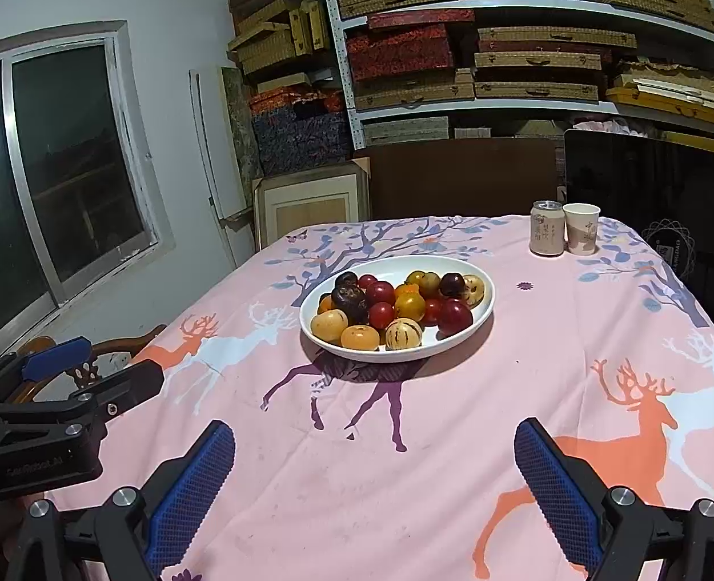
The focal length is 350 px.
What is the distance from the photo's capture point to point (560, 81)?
1085mm

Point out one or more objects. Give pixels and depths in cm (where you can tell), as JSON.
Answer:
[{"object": "drink can", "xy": [546, 229], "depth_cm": 54.1}, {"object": "white plate", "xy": [311, 300]}, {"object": "paper cup", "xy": [582, 227], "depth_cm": 52.0}, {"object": "pink deer-print tablecloth", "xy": [373, 506], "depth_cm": 23.2}]

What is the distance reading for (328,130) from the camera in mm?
1637

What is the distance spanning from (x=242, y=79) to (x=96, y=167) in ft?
3.05

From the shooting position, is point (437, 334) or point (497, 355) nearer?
point (497, 355)

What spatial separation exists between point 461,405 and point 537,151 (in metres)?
1.32

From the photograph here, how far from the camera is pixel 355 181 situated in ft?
5.10

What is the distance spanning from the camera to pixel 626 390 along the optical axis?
0.870 feet

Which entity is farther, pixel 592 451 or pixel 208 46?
pixel 208 46

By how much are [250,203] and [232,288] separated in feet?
4.35

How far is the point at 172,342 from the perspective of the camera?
1.668ft

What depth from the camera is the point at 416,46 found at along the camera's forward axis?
1.15 metres

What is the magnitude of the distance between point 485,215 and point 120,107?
1.69 metres

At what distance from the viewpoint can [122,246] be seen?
1.29 metres

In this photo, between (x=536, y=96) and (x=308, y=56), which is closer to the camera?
(x=536, y=96)

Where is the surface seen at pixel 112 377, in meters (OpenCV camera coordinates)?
(-0.112, 0.036, 0.128)

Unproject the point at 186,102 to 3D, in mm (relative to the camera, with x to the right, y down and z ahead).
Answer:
(-826, -922, 1383)

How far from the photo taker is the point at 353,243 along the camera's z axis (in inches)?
30.37
